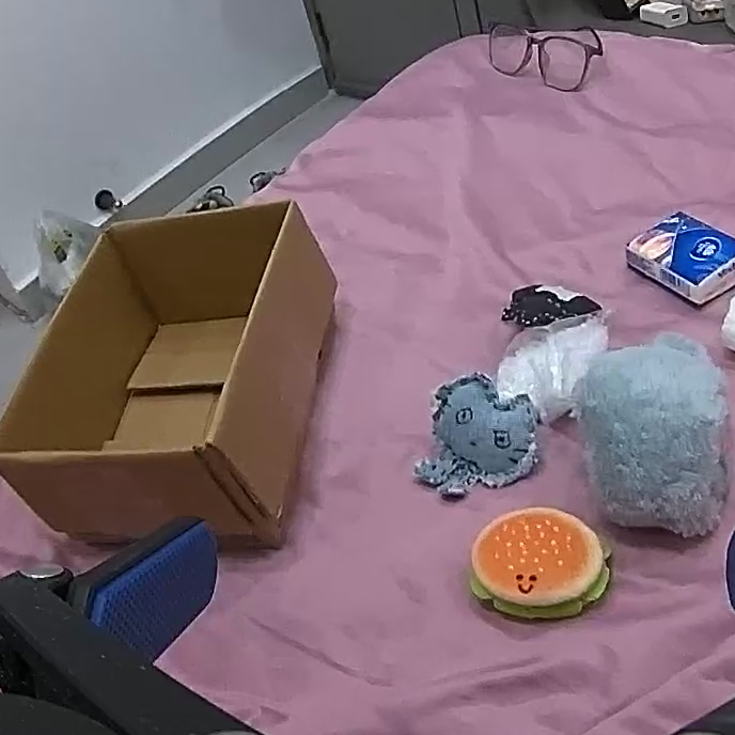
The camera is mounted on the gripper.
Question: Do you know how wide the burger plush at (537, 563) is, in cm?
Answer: About 6.2 cm

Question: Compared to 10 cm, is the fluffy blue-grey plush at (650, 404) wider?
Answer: Nope

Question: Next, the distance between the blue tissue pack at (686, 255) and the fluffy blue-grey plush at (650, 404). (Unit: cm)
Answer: About 18.2 cm

